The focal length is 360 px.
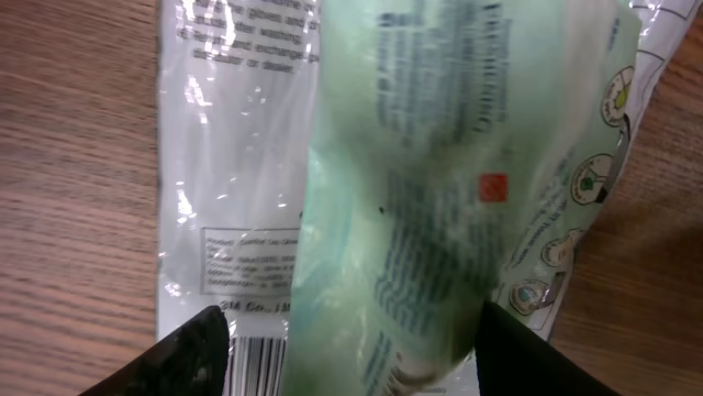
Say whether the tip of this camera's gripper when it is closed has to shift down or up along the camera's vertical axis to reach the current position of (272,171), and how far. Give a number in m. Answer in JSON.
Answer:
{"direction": "up", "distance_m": 0.042}

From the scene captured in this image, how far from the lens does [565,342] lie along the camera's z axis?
14.2 cm

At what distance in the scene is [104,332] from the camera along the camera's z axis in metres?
0.128

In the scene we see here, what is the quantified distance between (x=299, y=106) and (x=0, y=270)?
11.3 cm

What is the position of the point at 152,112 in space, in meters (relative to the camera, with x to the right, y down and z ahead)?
(-0.058, -0.024, 0.101)

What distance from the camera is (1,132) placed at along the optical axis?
101 mm

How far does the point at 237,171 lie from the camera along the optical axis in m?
0.104

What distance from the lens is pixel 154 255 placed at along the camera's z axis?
11.8 cm

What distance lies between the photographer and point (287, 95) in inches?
3.90

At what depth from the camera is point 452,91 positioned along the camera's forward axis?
3.31 inches

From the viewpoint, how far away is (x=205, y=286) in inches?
4.52

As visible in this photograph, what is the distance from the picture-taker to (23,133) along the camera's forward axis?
0.332 ft

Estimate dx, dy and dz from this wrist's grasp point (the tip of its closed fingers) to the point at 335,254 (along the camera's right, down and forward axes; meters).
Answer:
(-0.004, -0.018, 0.002)

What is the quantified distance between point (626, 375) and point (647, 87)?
0.121 m

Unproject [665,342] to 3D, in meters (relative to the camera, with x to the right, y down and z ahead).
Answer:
(0.128, 0.059, 0.145)

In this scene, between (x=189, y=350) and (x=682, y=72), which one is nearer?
(x=189, y=350)

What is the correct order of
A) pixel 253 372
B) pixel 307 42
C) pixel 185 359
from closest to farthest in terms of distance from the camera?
pixel 185 359, pixel 307 42, pixel 253 372

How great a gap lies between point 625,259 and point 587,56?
0.081 meters

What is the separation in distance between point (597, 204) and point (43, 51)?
0.168 meters

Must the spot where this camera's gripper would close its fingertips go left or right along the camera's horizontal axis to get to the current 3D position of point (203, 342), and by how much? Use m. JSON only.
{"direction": "left", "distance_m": 0.033}

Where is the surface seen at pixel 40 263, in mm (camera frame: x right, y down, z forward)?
(-103, 21, 116)

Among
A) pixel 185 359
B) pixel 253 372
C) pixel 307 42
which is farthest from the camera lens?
pixel 253 372

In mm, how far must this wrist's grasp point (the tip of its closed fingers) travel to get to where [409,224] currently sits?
32

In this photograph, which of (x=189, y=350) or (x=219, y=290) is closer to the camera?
(x=189, y=350)

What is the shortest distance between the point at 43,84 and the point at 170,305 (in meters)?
0.076

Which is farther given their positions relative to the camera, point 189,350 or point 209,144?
point 209,144

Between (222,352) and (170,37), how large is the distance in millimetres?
84
